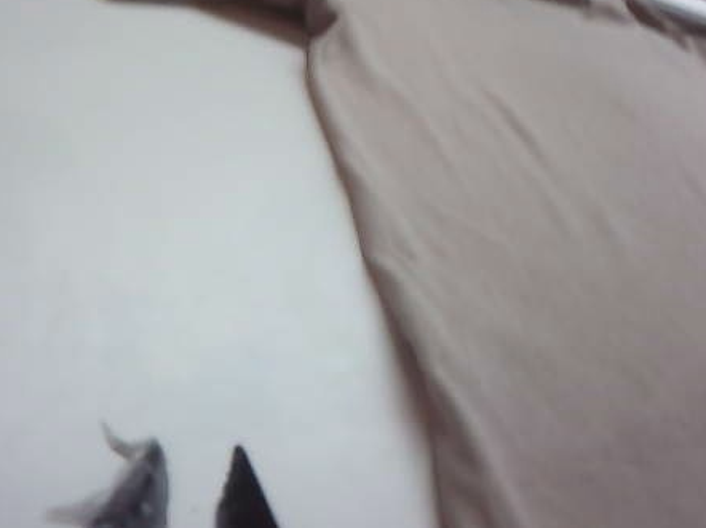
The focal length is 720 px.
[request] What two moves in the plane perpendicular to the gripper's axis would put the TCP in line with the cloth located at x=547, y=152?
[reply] right by 18.0 cm, down by 12.1 cm
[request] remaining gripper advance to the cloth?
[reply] 33.8 cm
